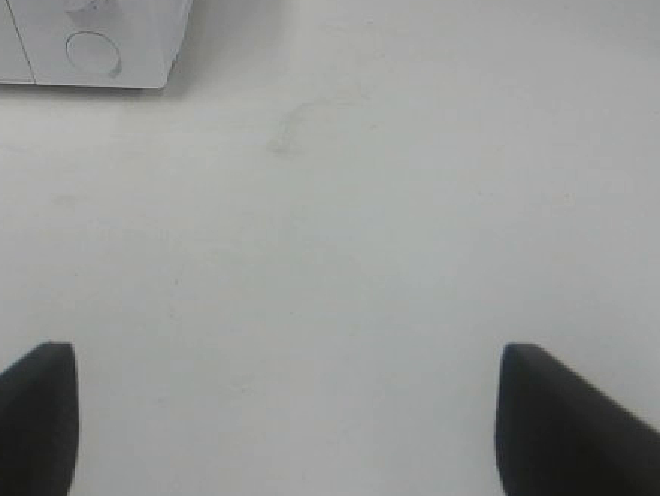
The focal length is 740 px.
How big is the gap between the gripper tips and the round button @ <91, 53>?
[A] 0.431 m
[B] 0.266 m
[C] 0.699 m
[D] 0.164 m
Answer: A
